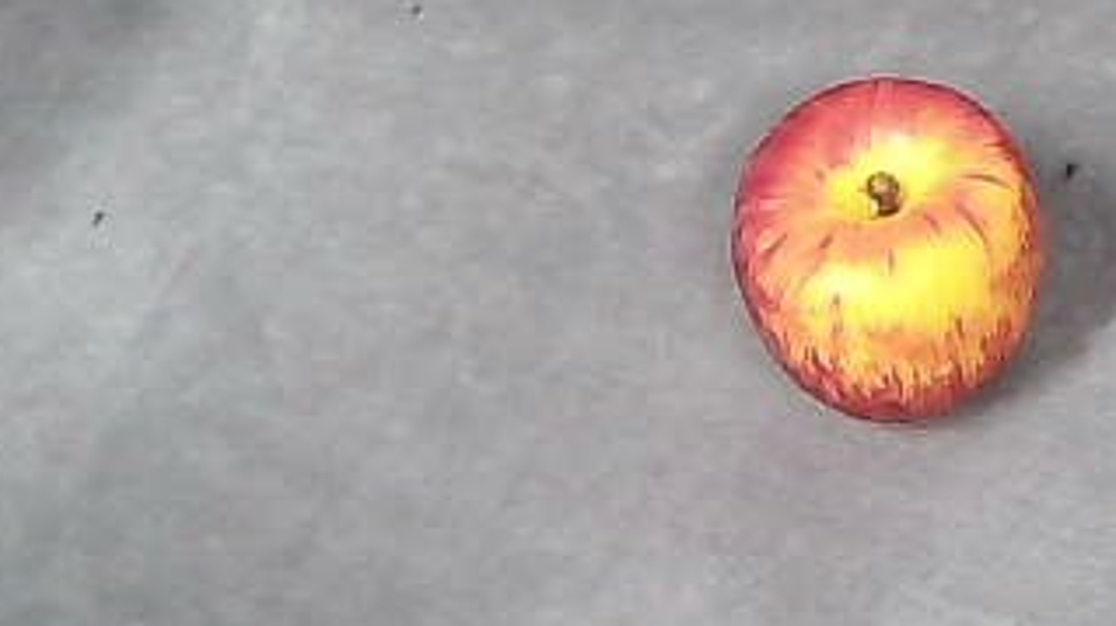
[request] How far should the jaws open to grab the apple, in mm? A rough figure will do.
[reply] 68 millimetres
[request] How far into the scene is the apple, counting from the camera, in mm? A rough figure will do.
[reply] 350 millimetres
